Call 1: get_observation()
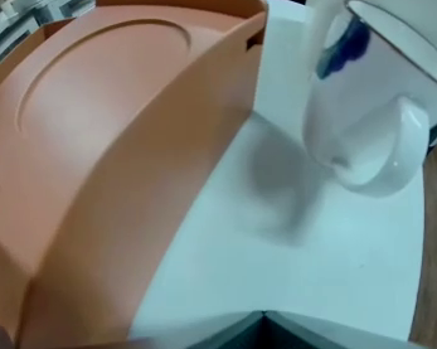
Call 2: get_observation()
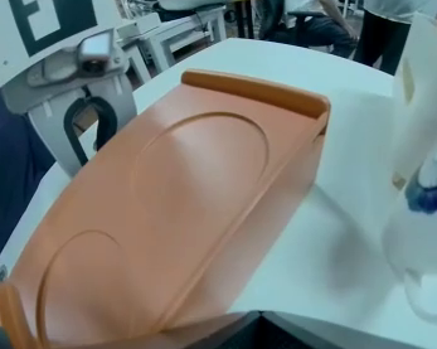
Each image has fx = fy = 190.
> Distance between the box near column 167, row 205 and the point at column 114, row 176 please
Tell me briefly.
Somewhere around 50 mm.
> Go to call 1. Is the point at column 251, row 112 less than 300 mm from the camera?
Yes
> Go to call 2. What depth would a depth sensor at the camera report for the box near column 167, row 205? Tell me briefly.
Estimated at 100 mm.
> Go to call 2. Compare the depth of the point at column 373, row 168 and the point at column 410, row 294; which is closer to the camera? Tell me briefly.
The point at column 410, row 294, it seems.
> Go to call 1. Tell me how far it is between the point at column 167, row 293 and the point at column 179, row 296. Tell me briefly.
Estimated: 8 mm.
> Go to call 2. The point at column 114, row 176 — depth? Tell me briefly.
Depth: 123 mm.
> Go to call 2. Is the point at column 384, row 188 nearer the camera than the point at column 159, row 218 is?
No
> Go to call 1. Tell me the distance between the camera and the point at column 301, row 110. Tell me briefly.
Approximately 161 mm.
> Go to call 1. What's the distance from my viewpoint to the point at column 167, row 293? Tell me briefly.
Approximately 104 mm.
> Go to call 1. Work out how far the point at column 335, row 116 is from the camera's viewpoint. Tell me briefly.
91 mm.
